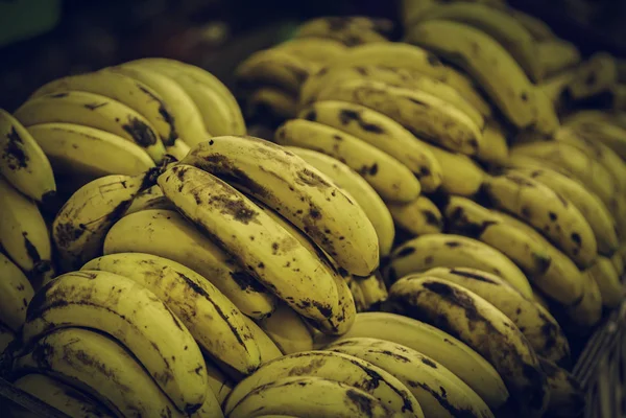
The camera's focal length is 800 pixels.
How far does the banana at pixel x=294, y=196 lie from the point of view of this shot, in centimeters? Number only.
48.7
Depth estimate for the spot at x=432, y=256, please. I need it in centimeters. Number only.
62.0
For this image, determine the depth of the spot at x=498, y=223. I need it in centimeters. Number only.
64.9
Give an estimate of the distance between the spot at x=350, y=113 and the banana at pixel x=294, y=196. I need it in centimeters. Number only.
16.7
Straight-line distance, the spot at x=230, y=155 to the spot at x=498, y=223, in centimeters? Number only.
25.6
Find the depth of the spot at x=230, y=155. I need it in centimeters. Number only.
49.9
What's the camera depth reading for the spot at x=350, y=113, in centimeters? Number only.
63.5
